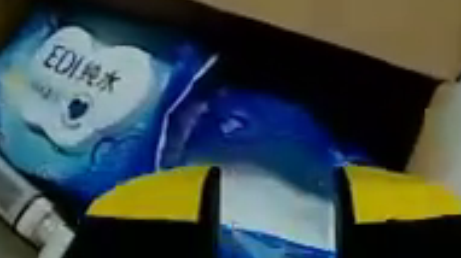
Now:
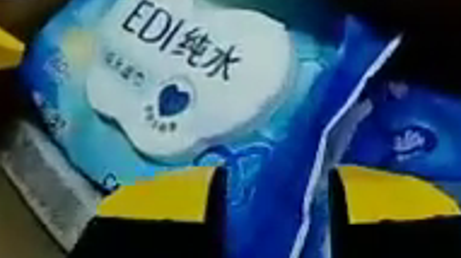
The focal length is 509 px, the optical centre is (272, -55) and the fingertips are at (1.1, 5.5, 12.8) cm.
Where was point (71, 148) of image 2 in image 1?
[10, 153]
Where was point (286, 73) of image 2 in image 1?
[150, 86]
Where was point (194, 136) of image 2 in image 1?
[90, 129]
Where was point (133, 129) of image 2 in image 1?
[52, 131]
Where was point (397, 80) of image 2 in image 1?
[222, 86]
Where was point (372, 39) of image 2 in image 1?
[201, 57]
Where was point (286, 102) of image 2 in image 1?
[150, 104]
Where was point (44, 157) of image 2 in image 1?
out of view
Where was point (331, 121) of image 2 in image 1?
[169, 111]
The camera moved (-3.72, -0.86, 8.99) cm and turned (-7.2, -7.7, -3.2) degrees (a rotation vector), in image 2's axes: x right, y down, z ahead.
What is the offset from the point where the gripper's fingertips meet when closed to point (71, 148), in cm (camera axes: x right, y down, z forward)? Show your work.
In image 1: (10, 153)
Lens distortion: too large to triangulate
Depth ≈ 20.7 cm
Right of the camera ≈ -9.2 cm
Down from the camera ≈ 9.3 cm
Offset = (right, down, depth) - fingertips = (-9.2, 9.3, 20.7) - (1.1, 5.5, 12.8) = (-10.3, 3.8, 7.9) cm
Between the fingers? no
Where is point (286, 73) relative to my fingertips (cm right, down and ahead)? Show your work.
In image 1: (150, 86)
Lens distortion: too large to triangulate
Depth ≈ 17.9 cm
Right of the camera = (x - centre x) × depth / focal length = (286 - 272) × 17.9 / 509 = 0.5 cm
Down from the camera = (y - centre y) × depth / focal length = (73 - (-55)) × 17.9 / 509 = 4.5 cm
Offset = (right, down, depth) - fingertips = (0.5, 4.5, 17.9) - (1.1, 5.5, 12.8) = (-0.6, -1.0, 5.1) cm
Between the fingers? no
